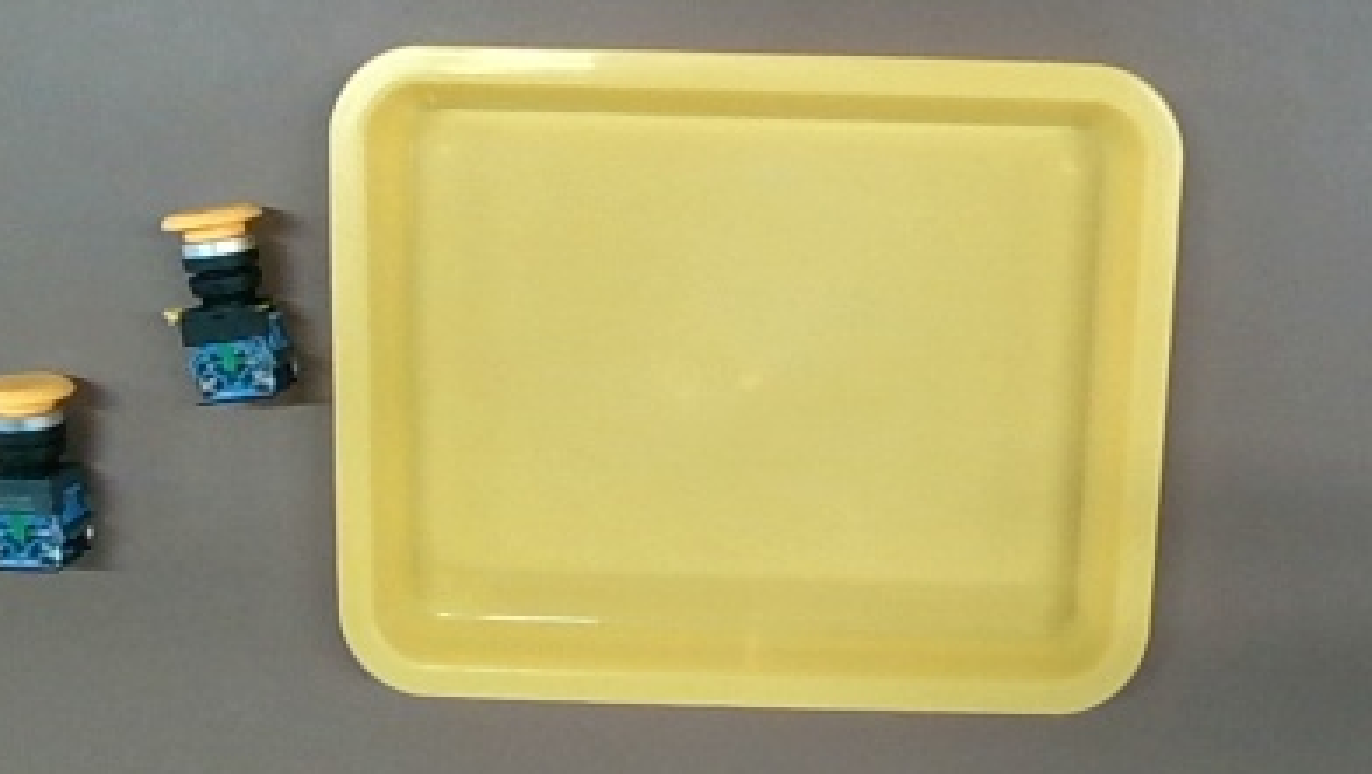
Input: Would the yellow tray go between two walls 24cm apart? Answer yes or no.
Output: no
